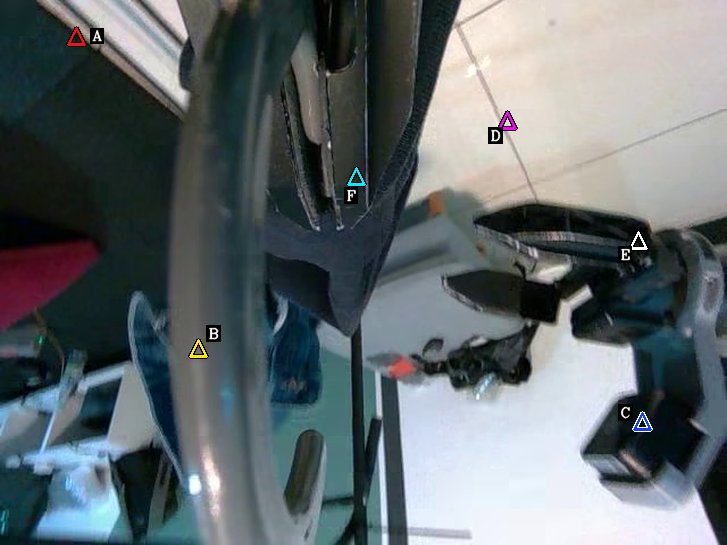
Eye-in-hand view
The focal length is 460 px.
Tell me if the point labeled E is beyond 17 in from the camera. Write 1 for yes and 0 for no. 0
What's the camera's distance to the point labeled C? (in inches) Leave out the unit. 8.6
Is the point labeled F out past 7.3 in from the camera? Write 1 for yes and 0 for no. 0
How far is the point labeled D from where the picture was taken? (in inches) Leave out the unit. 44.9
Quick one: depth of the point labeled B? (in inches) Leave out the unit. 2.3
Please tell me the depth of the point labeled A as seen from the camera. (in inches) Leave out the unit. 36.2
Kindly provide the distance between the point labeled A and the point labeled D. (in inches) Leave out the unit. 37.6
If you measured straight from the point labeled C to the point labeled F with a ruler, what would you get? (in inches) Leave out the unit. 8.3
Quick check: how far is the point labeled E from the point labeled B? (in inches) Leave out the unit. 9.2
